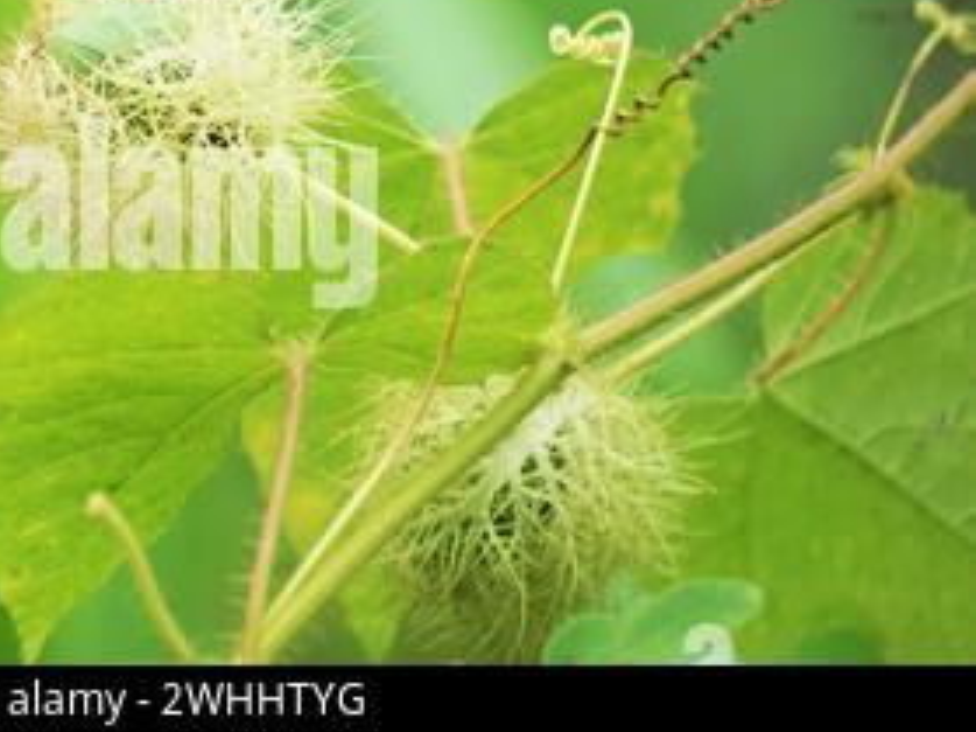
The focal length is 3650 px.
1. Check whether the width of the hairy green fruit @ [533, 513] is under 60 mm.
yes
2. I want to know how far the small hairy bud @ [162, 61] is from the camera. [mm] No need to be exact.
The small hairy bud @ [162, 61] sits about 374 mm away.
